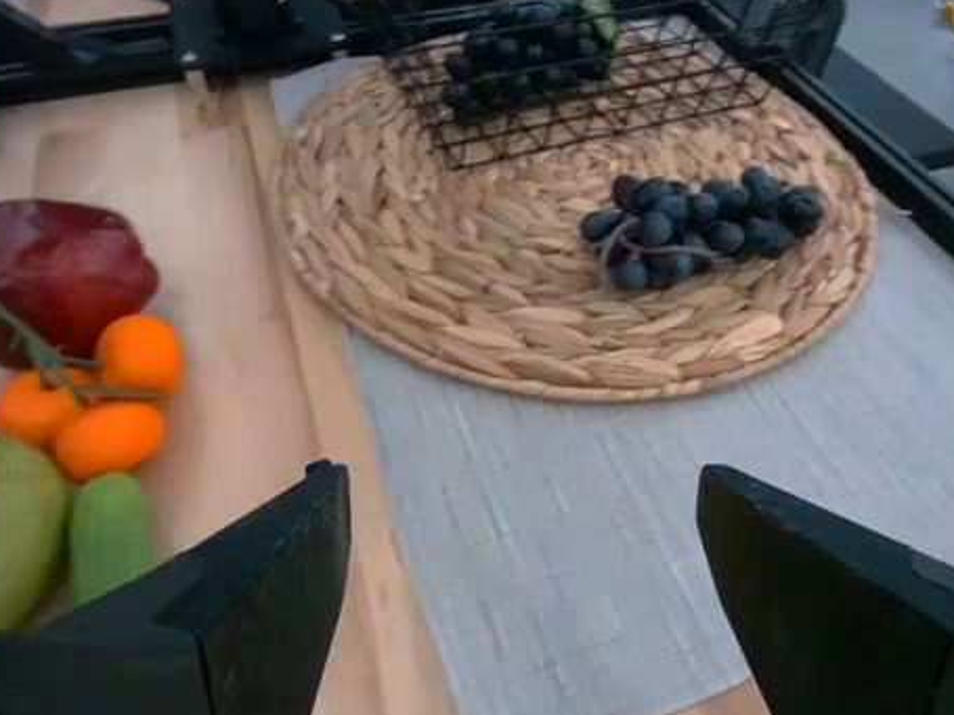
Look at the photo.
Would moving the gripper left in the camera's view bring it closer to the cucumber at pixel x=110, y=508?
yes
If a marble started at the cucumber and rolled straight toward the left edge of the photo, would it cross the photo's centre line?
no
